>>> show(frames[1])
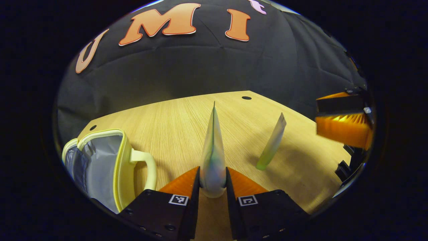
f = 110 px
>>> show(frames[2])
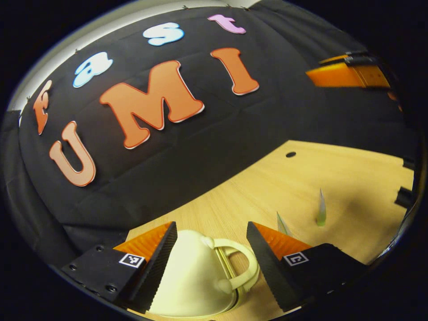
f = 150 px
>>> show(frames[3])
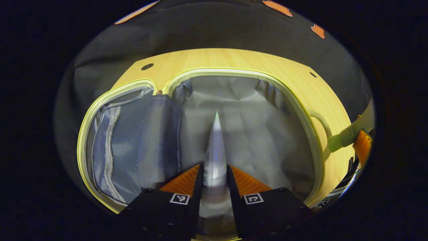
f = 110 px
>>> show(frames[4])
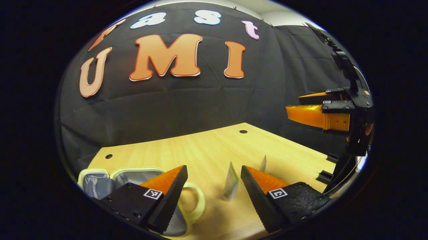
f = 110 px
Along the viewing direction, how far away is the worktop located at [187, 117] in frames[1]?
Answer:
about 37.2 cm
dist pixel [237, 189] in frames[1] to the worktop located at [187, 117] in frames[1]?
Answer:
about 32.6 cm
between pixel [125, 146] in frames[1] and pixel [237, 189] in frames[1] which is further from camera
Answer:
pixel [125, 146] in frames[1]
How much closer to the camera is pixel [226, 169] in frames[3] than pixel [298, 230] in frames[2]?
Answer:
19.8 cm
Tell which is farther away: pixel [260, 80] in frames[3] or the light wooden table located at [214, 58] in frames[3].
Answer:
the light wooden table located at [214, 58] in frames[3]
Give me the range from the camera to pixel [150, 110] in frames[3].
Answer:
about 12.7 cm
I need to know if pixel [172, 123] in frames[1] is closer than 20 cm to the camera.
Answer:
no
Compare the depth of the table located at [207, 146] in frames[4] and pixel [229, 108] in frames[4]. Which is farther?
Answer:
pixel [229, 108] in frames[4]
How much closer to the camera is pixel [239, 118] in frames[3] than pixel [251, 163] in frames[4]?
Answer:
18.1 cm
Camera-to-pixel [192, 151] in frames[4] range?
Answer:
about 48.8 cm
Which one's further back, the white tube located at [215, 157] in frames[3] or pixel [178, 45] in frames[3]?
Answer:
pixel [178, 45] in frames[3]
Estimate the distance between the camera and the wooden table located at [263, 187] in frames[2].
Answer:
about 59.2 cm
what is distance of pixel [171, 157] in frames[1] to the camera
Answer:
about 21.6 cm
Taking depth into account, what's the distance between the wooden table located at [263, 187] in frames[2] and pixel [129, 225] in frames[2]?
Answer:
about 72.9 cm
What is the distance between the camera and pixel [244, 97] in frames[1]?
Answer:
about 55.1 cm
